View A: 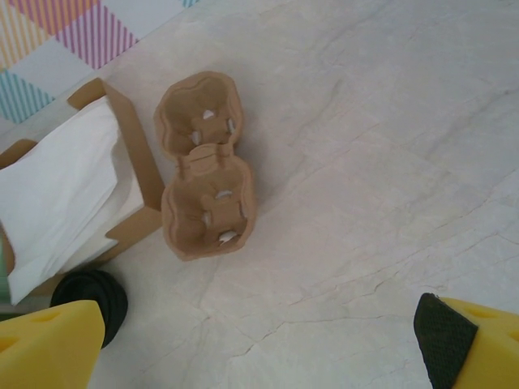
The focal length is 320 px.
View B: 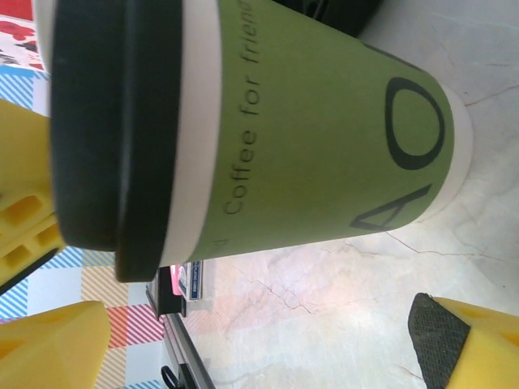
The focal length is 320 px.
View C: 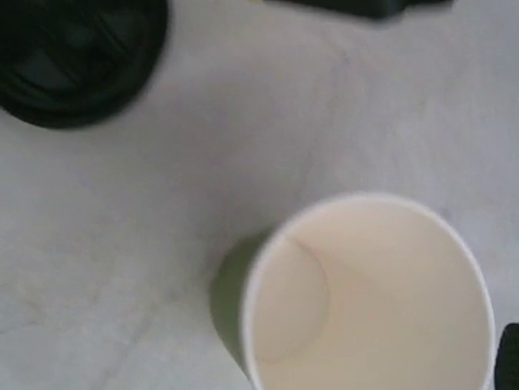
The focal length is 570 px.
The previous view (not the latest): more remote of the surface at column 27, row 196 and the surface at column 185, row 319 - The surface at column 185, row 319
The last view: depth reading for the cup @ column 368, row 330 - 260 mm
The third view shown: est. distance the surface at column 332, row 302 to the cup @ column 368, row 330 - 42 mm
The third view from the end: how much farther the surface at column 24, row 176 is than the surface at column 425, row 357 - 342 mm
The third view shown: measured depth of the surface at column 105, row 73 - 251 mm
